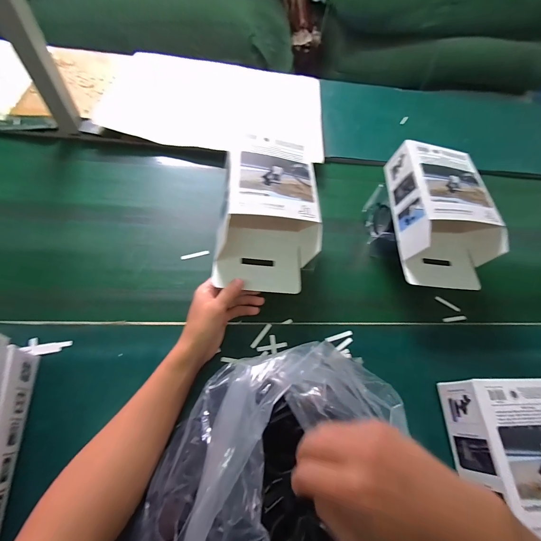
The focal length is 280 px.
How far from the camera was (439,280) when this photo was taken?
1.547 feet

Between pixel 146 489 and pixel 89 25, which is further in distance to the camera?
pixel 89 25

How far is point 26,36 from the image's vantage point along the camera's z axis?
1.446ft

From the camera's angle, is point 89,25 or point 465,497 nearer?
point 465,497

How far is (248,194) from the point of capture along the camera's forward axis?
39.6 cm

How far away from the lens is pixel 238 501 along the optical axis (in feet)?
0.832

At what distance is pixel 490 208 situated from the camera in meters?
0.462

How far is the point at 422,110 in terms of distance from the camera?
806 mm

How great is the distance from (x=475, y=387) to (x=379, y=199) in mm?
357

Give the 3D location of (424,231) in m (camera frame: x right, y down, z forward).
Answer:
(0.243, -0.061, 0.441)

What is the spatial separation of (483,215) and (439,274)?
0.365 feet

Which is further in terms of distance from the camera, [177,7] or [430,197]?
[177,7]

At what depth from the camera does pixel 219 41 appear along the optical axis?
1214mm

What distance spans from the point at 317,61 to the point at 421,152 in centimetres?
114.7

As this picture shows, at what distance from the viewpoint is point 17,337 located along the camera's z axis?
378 millimetres

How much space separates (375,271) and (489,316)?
43.3cm

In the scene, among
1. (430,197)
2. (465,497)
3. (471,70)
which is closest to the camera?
(465,497)

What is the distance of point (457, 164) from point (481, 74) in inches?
72.76

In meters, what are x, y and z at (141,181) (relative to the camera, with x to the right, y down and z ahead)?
(-0.290, -0.201, 0.630)

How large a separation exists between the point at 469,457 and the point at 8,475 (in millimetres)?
553

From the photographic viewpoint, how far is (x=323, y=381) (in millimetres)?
347

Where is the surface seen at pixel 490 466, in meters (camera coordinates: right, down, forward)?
(0.272, 0.242, 0.347)

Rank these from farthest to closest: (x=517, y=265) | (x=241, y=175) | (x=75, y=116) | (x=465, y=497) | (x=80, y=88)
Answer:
(x=517, y=265)
(x=80, y=88)
(x=75, y=116)
(x=241, y=175)
(x=465, y=497)
